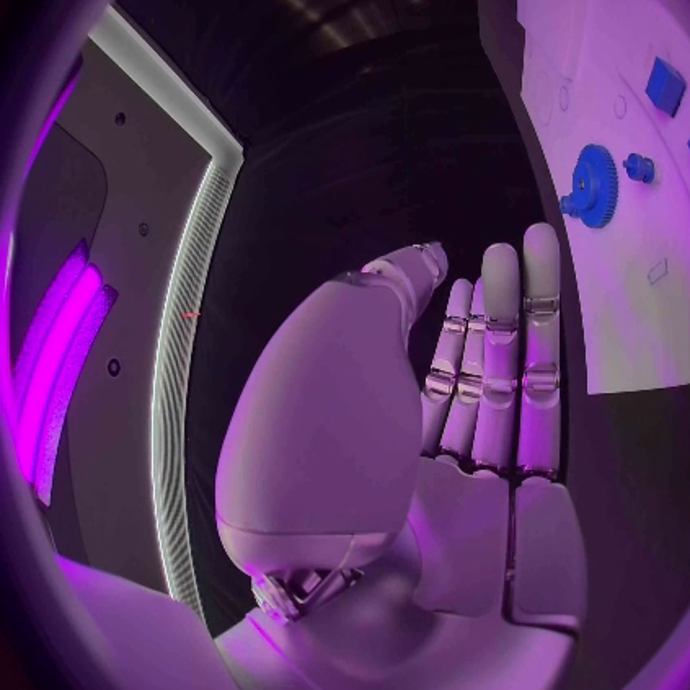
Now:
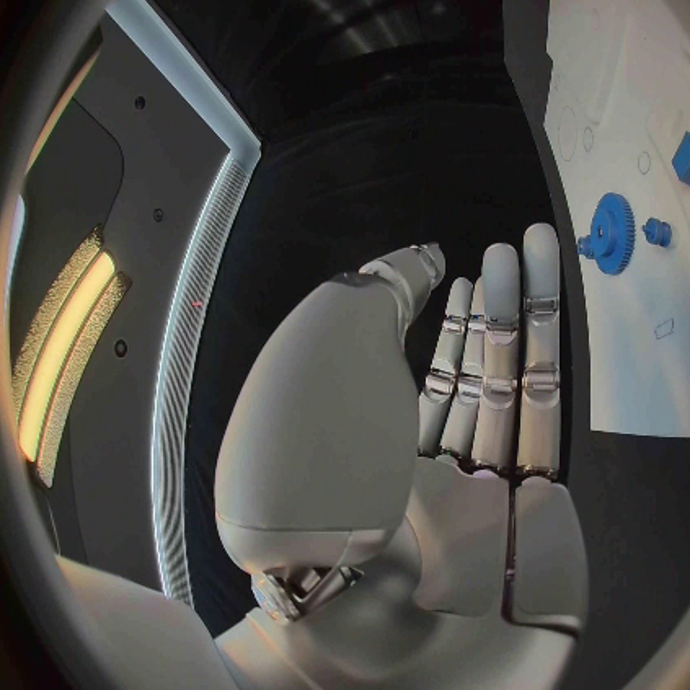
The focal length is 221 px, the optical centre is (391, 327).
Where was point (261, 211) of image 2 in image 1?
[246, 215]
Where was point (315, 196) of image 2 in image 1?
[299, 194]
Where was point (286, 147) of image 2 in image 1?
[268, 149]
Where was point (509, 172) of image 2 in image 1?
[492, 151]
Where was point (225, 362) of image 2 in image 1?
[219, 370]
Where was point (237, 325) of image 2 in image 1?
[228, 331]
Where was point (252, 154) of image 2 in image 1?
[234, 159]
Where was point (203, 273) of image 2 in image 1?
[191, 283]
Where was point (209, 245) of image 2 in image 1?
[196, 254]
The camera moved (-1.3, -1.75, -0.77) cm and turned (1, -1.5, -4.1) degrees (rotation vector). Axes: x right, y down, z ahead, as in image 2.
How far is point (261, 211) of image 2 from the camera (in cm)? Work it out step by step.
In image 1: (246, 215)
Lens distortion: too large to triangulate
Depth by eye ~ 113.1 cm
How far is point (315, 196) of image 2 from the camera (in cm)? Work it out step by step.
In image 1: (299, 194)
Lens distortion: too large to triangulate
Depth by eye ~ 97.2 cm
